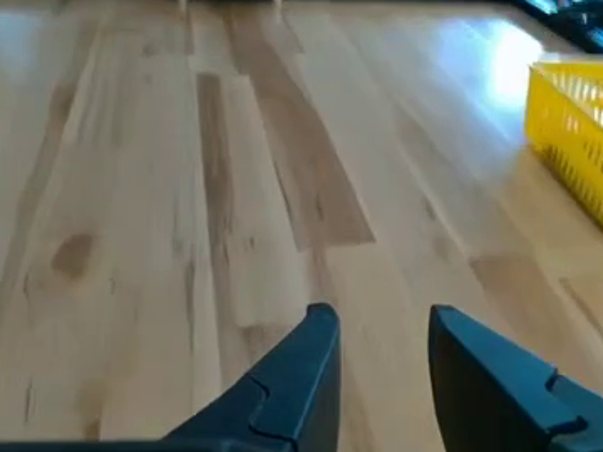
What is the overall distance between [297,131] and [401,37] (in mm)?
241

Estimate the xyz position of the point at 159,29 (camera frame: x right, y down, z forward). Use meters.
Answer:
(-0.135, -0.189, 0.535)

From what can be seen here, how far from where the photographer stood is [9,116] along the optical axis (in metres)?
0.382

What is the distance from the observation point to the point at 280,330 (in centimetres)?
24.3

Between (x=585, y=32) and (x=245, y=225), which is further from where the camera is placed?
(x=585, y=32)

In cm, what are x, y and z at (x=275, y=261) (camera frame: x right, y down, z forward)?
(-1.3, 1.8, 27.8)

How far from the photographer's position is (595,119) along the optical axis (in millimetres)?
302

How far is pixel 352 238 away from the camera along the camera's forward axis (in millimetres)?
296

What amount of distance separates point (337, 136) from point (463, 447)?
0.320 metres

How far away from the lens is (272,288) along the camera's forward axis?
26.3cm

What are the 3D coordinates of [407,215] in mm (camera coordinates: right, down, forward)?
(63, -6, 316)

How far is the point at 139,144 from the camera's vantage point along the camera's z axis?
0.362 meters

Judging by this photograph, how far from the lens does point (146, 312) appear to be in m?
0.247

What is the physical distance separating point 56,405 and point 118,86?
0.285m

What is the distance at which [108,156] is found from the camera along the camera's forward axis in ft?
1.145

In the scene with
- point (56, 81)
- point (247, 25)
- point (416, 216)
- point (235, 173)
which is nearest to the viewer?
point (416, 216)

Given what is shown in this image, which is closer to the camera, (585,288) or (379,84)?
(585,288)

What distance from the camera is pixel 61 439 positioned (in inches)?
7.77

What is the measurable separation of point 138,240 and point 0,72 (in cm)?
24.6

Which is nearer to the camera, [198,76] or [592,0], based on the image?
[198,76]

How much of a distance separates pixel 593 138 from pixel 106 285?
0.278 m

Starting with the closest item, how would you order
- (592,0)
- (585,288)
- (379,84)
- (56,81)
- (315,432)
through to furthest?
(315,432)
(585,288)
(56,81)
(379,84)
(592,0)

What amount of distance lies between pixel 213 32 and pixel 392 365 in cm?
41.5
